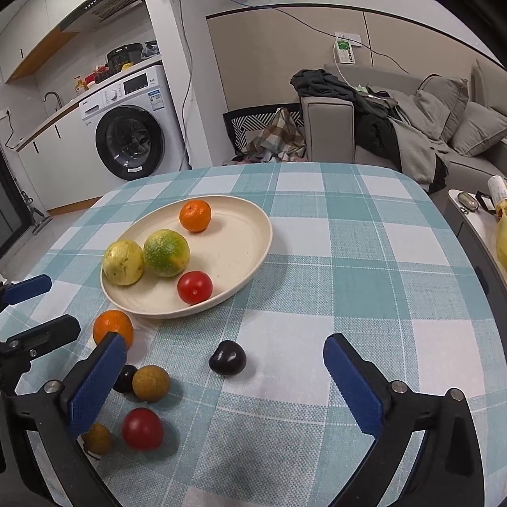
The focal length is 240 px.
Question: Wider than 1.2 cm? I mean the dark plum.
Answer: Yes

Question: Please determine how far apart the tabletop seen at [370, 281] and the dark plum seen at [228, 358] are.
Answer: Roughly 15.0 cm

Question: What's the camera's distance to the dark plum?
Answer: Roughly 15.5 cm

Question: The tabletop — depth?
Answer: Roughly 19.7 cm

